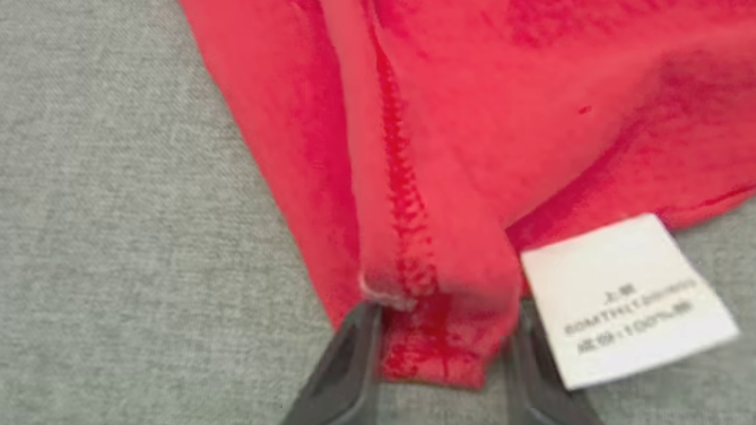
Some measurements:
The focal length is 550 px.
(1) What width must the gripper clear to close on the white label in centimeters? Digits only.
Solution: 2.8
(2) Looking at this photo, what's the depth of the white label in centimeters? Digits only.
Solution: 9.4
